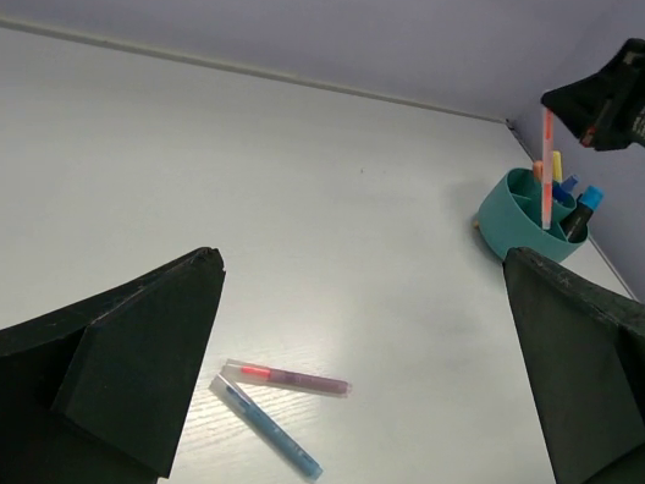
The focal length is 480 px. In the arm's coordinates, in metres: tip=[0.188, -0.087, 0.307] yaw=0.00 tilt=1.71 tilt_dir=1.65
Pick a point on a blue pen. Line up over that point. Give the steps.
Blue pen: pixel (224, 386)
Spot straight below the gripper: below the image
Offset right in the image: about 0.006 m
Offset up in the image: about 0.096 m
Image right, in the arm's axes = (cos(yaw), sin(yaw)) = (cos(0.00), sin(0.00)) = (1.000, 0.000)
Image up, in the arm's axes = (-sin(yaw), cos(yaw)) = (0.000, 1.000)
Move = offset right * image right + offset up * image up = 0.006 * (1.000, 0.000) + 0.096 * (0.000, 1.000) = (0.006, 0.096) m
Target = tip + move = (0.188, -0.087) + (0.006, 0.096) = (0.194, 0.009) m
Distance to move = sqrt(0.006^2 + 0.096^2) = 0.096 m
Lined up before moving (within 0.02 m)? 0.096 >= 0.02, so no
